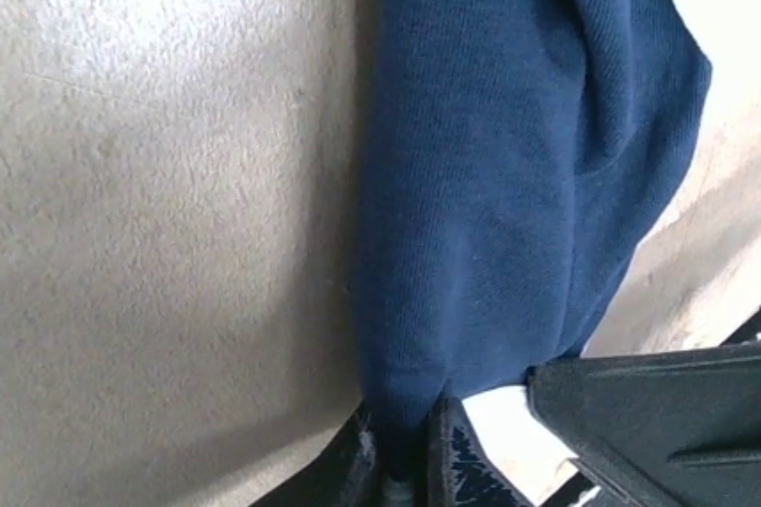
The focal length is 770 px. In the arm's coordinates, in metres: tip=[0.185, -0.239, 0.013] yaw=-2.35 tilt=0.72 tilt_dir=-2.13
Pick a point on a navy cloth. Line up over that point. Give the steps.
Navy cloth: at (543, 64)
Where the gripper would land: (417, 414)
Gap right in the image ≈ 0.024 m
Gap up in the image ≈ 0.065 m
Image right, in the arm's axes = (cos(yaw), sin(yaw)) = (cos(-2.35), sin(-2.35)) = (-0.703, -0.711)
Image up, in the arm's axes = (-sin(yaw), cos(yaw)) = (0.711, -0.703)
Move = gap right × image right + gap up × image up = 0.024 × (-0.703, -0.711) + 0.065 × (0.711, -0.703) = (0.029, -0.063) m
Goal = tip + move = (0.185, -0.239) + (0.029, -0.063) = (0.214, -0.302) m
Distance to move = √(0.029² + (-0.063)²) = 0.069 m
Already lined up (within 0.02 m)? 0.069 ≥ 0.02, so no
